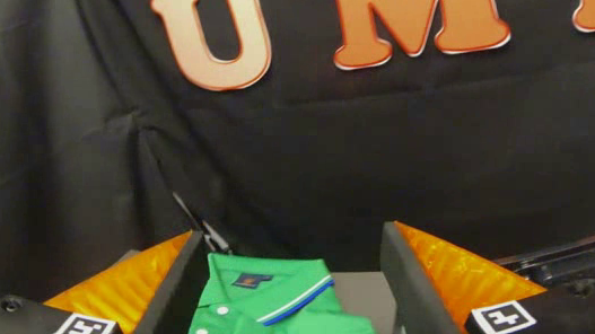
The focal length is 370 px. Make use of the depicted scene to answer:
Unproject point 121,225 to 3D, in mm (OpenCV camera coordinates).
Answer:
(-489, 212, 962)

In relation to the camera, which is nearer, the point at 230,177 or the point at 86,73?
the point at 86,73

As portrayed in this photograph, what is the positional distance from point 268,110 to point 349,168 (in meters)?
0.262

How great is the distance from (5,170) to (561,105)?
1265mm

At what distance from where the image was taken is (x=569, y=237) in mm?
824

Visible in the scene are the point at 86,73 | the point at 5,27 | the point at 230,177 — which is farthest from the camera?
the point at 230,177

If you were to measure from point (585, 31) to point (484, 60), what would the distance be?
25.2 centimetres

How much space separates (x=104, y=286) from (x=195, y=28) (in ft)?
2.853

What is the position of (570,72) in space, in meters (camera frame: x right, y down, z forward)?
(0.587, -0.188, 0.610)

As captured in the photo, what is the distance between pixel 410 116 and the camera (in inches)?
31.02

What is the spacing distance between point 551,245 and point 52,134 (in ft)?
4.476

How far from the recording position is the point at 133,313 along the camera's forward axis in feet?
0.306

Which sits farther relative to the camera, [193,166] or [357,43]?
[193,166]

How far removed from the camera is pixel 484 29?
0.627 meters

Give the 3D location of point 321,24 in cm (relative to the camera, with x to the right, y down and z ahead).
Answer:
(5.2, -34.6, 73.1)

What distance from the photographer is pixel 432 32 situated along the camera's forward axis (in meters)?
0.668

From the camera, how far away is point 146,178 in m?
1.048

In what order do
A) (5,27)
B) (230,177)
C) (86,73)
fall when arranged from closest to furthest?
1. (5,27)
2. (86,73)
3. (230,177)

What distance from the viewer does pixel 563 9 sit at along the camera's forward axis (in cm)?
54.6

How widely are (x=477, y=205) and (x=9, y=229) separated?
1.132m

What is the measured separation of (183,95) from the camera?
97.7 centimetres

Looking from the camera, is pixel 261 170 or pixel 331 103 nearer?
pixel 331 103

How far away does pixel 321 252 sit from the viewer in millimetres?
1178
